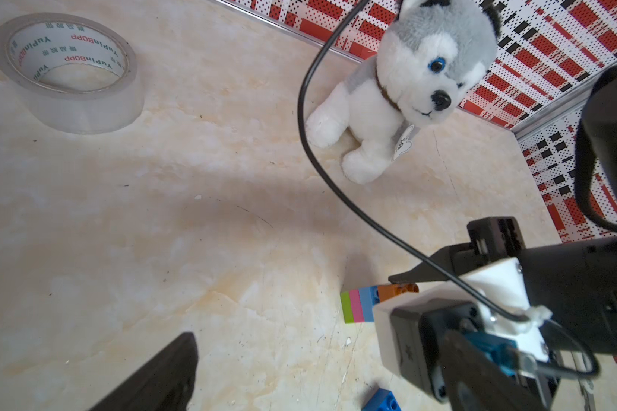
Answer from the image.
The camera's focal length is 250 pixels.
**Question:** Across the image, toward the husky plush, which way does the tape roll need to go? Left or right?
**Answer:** right

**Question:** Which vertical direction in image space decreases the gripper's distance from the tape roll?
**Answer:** up

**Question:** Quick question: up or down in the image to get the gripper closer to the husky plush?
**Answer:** up

